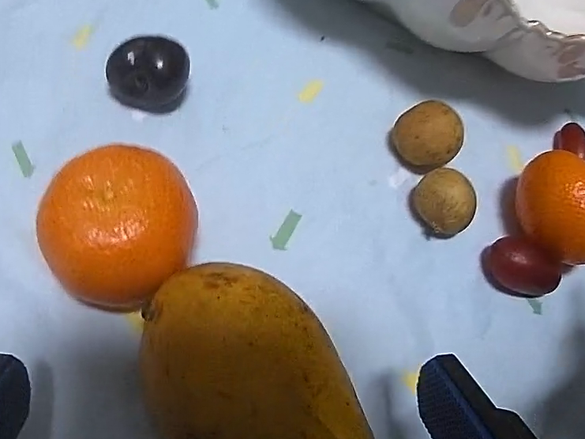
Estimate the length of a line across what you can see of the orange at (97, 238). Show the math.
True span: about 4.3 cm
Edges: (55, 276), (177, 168)
Span in the image = sqrt((177 - 55)^2 + (276 - 168)^2) = 163 px
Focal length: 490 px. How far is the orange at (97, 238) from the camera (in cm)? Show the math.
Depth = focal length * true span / span in the image = 490 * 4.3 / 163 = 12.9 cm
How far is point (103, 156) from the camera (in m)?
0.125
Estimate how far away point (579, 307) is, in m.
0.154
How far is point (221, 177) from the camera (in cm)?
16.5
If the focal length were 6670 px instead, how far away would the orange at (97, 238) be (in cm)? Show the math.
Depth = focal length * true span / span in the image = 6670 * 4.3 / 163 = 176.0 cm
